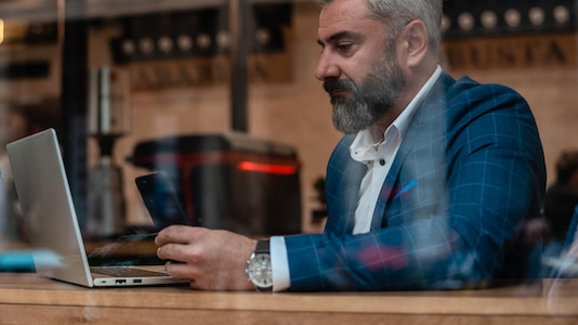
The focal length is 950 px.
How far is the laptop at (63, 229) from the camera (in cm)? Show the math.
Opposite edges: (9, 143), (128, 286)
Actual span ~ 26.8 cm
Apparent span = sqrt((128 - 9)**2 + (286 - 143)**2) = 186 px
Depth = focal length * actual span / apparent span = 950 * 26.8 / 186 = 136.9 cm
